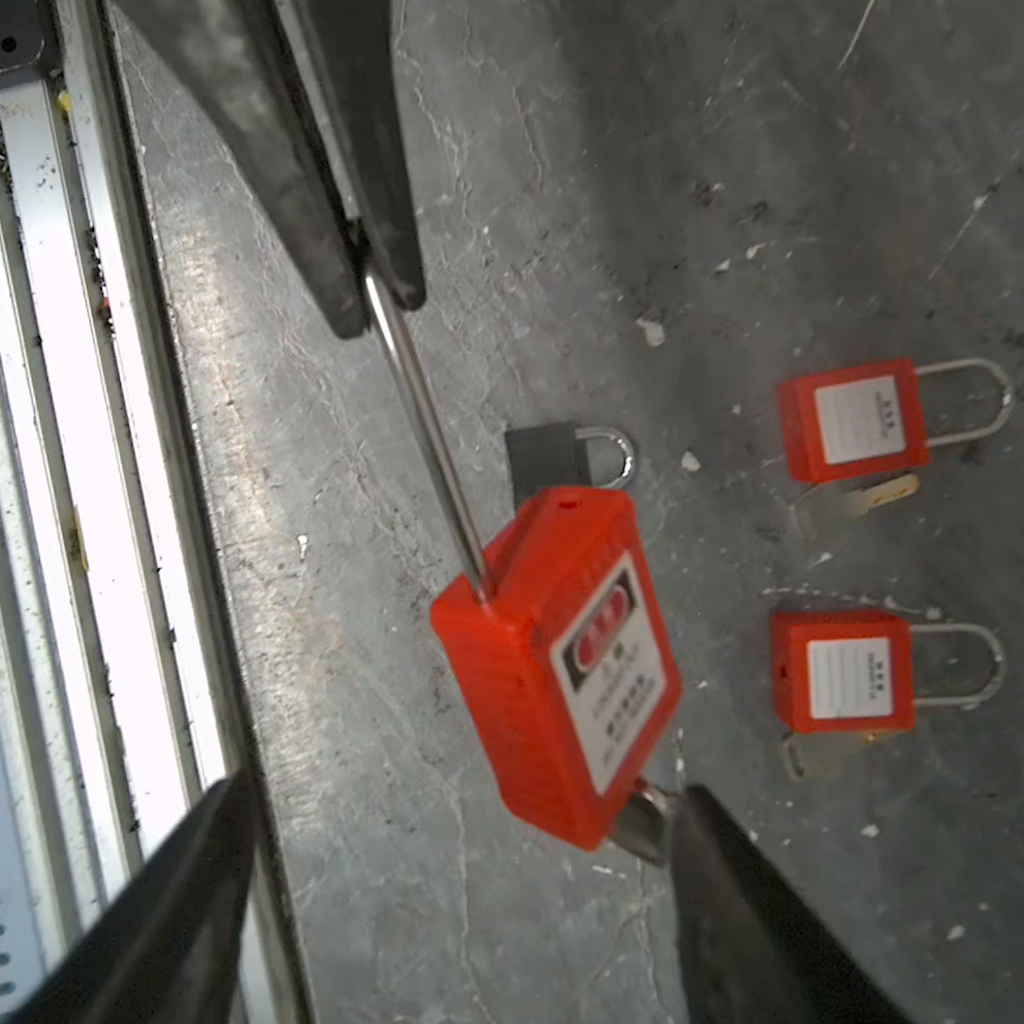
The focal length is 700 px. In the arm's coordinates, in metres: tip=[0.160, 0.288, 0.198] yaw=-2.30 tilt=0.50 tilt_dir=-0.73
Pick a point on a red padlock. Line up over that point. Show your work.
Red padlock: pixel (563, 665)
Going straight down, the gripper lands at: (454, 729)
Gap right in the image ≈ 0.018 m
Gap up in the image ≈ 0.012 m
Image right, in the arm's axes = (cos(yaw), sin(yaw)) = (cos(-2.30), sin(-2.30)) = (-0.666, -0.746)
Image up, in the arm's axes = (-sin(yaw), cos(yaw)) = (0.746, -0.666)
Move = gap right · image right + gap up · image up = 0.018 · (-0.666, -0.746) + 0.012 · (0.746, -0.666) = (-0.003, -0.021) m
Goal = tip + move = (0.160, 0.288) + (-0.003, -0.021) = (0.157, 0.267) m
Distance to move = √((-0.003)² + (-0.021)²) = 0.021 m
Lined up before moving (within 0.02 m)? 0.021 ≥ 0.02, so no
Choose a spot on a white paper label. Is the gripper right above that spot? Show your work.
White paper label: pixel (852, 661)
Going straight down, the gripper lands at: (454, 729)
Gap right in the image ≈ 0.150 m
Gap up in the image ≈ -0.031 m, after correcting for the viewing angle (in raw pixels, the point is above the landing spot)
Image right, in the arm's axes = (cos(yaw), sin(yaw)) = (cos(-2.30), sin(-2.30)) = (-0.666, -0.746)
Image up, in the arm's axes = (-sin(yaw), cos(yaw)) = (0.746, -0.666)
Move = gap right · image right + gap up · image up = 0.150 · (-0.666, -0.746) + (-0.031) · (0.746, -0.666) = (-0.123, -0.091) m
Goal = tip + move = (0.160, 0.288) + (-0.123, -0.091) = (0.037, 0.197) m
Distance to move = √((-0.123)² + (-0.091)²) = 0.153 m
Lined up (within 0.02 m)? 0.153 ≥ 0.02, so no
